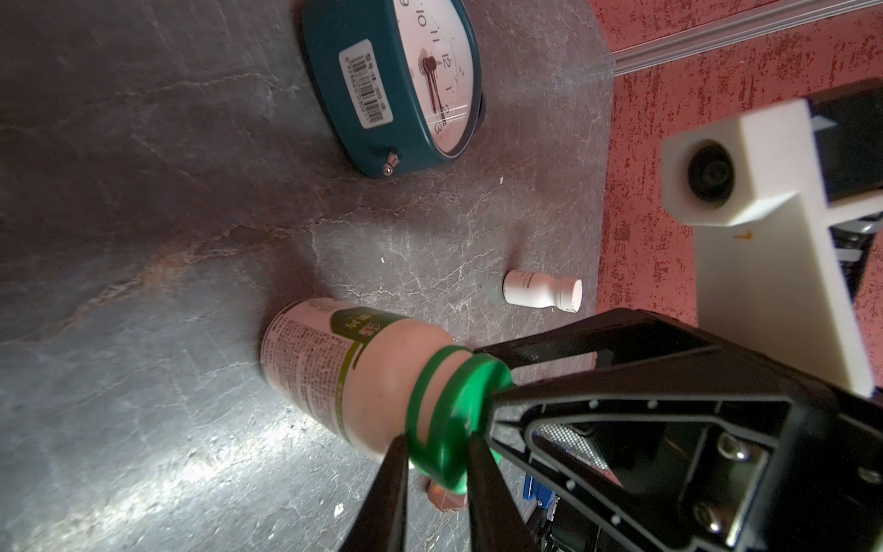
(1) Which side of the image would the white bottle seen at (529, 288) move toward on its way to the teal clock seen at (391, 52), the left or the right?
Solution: left
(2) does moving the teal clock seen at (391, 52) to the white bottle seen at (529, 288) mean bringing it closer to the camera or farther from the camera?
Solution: farther
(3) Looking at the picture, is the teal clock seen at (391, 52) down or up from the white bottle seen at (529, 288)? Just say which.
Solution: up
